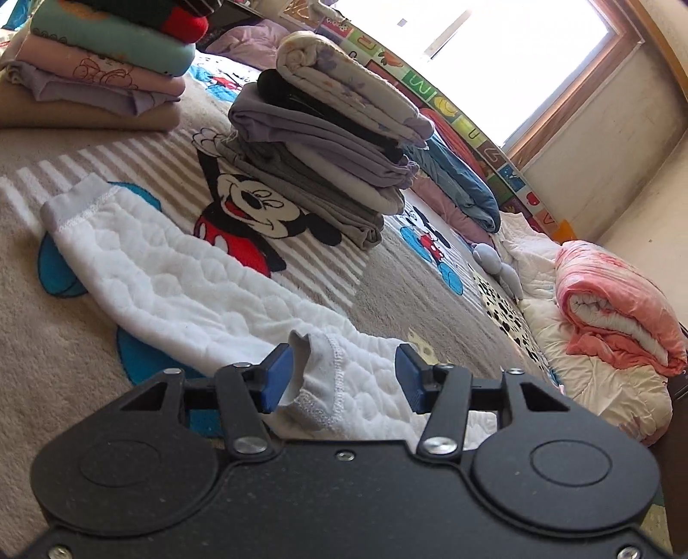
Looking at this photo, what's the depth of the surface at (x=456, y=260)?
~81.1 cm
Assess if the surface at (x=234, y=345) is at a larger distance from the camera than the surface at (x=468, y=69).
no
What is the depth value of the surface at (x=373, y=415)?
~18.9 cm
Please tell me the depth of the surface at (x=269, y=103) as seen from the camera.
~33.4 cm
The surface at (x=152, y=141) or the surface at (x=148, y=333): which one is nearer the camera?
the surface at (x=148, y=333)
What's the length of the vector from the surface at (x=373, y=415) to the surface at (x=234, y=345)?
~9.6 cm
